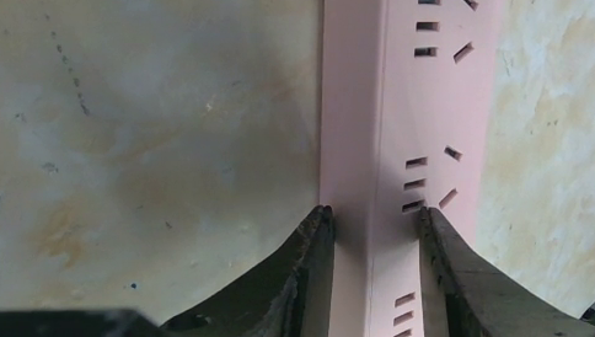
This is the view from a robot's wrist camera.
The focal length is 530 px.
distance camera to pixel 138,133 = 127 mm
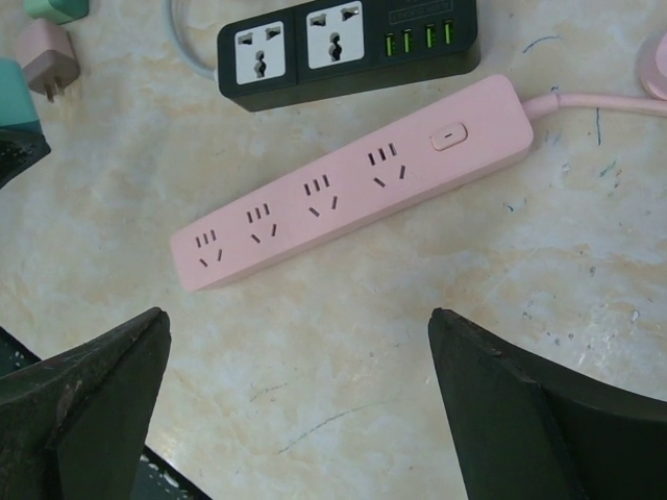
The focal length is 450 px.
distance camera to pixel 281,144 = 307 mm
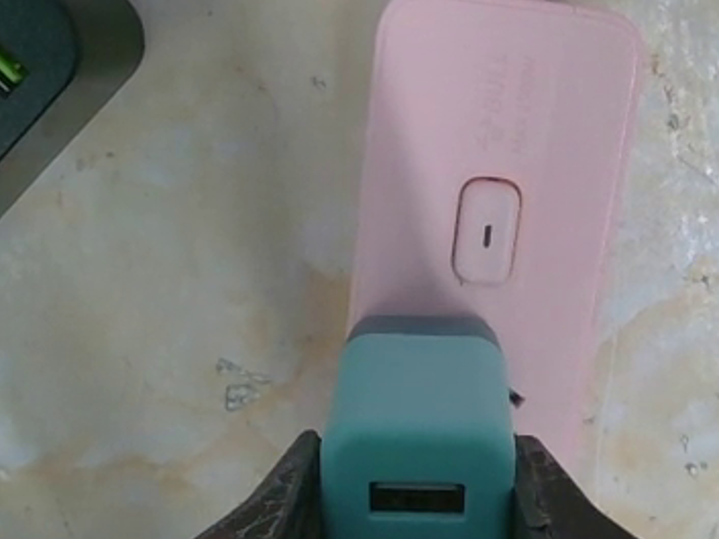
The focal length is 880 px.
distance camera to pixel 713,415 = 185 mm
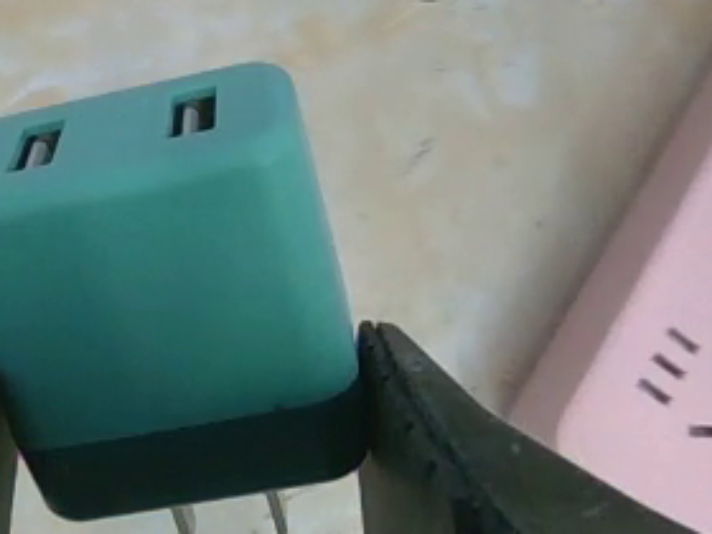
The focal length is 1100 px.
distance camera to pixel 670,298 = 243 mm
